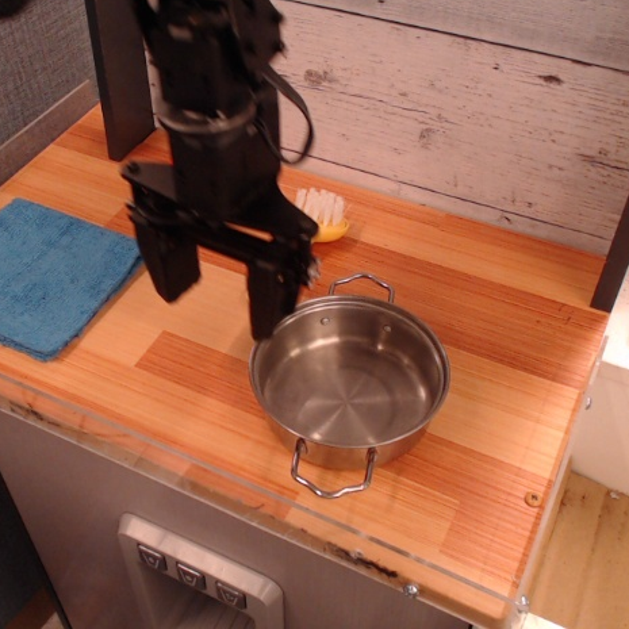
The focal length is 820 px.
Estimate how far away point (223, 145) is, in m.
0.33
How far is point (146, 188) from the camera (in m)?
0.37
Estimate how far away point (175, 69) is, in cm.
31.4
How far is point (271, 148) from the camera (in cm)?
36.1
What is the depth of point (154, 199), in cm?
37.9
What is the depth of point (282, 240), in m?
0.35
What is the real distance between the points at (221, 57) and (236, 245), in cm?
8.8
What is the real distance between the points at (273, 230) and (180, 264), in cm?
8.0
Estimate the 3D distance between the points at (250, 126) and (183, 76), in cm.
3.9
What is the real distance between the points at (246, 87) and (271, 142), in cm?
3.3
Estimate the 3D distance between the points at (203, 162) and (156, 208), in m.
0.05
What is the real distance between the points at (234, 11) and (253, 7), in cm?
1.8
